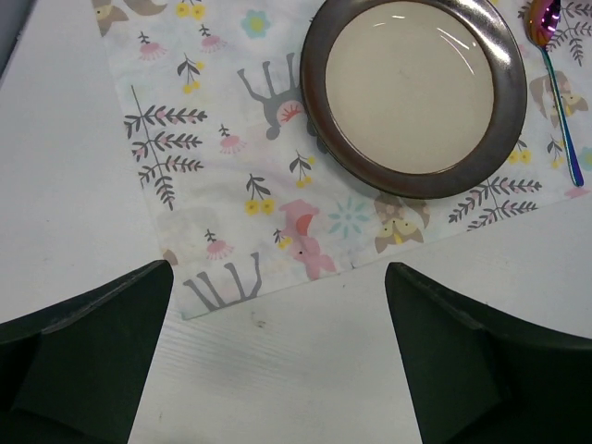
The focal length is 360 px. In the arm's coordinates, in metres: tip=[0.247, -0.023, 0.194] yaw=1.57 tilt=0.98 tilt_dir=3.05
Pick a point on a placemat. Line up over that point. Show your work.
Placemat: pixel (198, 111)
Spot straight below the gripper: (257, 263)
Gap right in the picture ≈ -0.057 m
Gap up in the picture ≈ 0.140 m
Picture right, in the arm's axes = (cos(yaw), sin(yaw)) = (cos(1.57), sin(1.57)) = (0.001, 1.000)
Picture up, in the arm's axes = (-sin(yaw), cos(yaw)) = (-1.000, 0.001)
Move = gap right · picture right + gap up · picture up = -0.057 · (0.001, 1.000) + 0.140 · (-1.000, 0.001) = (-0.140, -0.057) m
Target = tip + move = (0.247, -0.023) + (-0.140, -0.057) = (0.107, -0.080) m
Length of the move = √((-0.140)² + (-0.057)²) = 0.151 m
Already lined up (within 0.02 m)? 0.151 ≥ 0.02, so no
